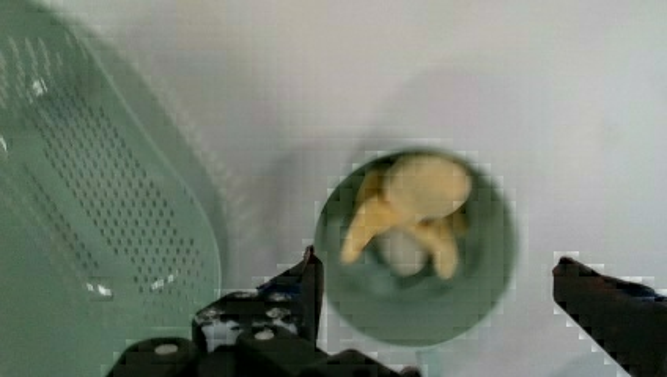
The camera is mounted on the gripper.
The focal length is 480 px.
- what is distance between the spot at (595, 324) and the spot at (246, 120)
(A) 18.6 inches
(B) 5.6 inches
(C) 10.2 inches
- C
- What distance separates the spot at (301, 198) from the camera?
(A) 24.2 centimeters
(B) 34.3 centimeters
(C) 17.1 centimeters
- B
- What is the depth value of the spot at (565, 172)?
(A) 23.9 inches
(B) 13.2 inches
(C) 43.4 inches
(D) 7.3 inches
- B
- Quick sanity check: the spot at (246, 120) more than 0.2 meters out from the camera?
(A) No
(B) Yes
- B
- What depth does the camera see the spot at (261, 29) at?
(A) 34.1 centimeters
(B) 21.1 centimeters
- A
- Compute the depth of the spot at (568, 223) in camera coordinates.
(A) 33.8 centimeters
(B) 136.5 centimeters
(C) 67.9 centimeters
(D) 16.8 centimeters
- A
